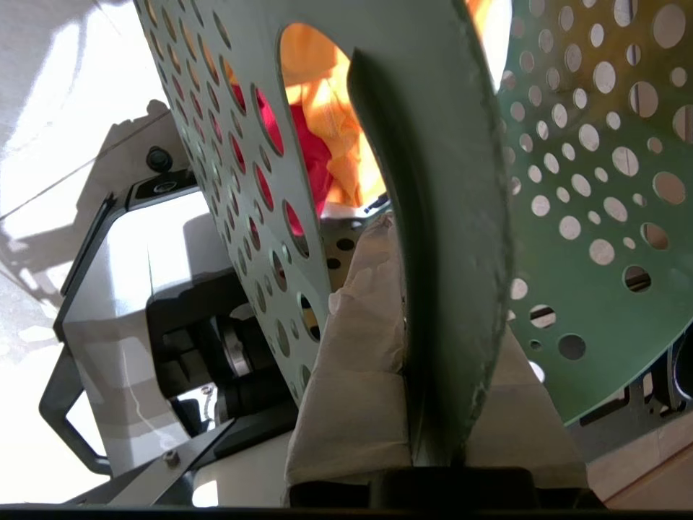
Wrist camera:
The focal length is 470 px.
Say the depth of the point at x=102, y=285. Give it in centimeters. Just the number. 47.6
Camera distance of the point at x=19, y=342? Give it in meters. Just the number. 0.718
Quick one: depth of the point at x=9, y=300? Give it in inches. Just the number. 27.0
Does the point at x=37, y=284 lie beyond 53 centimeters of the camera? yes
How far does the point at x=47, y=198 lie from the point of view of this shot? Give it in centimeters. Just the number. 64.6
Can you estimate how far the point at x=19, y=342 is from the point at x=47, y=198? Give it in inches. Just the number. 9.4
